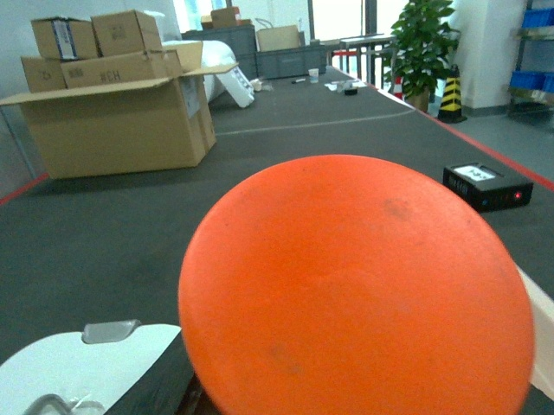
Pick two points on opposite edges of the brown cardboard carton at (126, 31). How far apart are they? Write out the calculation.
True size ≈ 16.2 cm
Endpoints: (96, 36), (157, 28)
Apparent size = √((157 − 96)² + (36 − 28)²) = 62 px
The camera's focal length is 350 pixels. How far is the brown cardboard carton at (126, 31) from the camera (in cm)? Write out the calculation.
Distance from the camera = focal length × true size ÷ apparent size = 350 × 16.2 ÷ 62 = 91.5 cm
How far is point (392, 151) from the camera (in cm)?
95.5
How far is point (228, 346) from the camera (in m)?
0.062
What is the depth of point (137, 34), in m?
0.921
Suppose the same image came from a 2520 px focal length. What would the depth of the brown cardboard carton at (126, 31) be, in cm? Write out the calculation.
Distance from the camera = focal length × true size ÷ apparent size = 2520 × 16.2 ÷ 62 = 658.5 cm
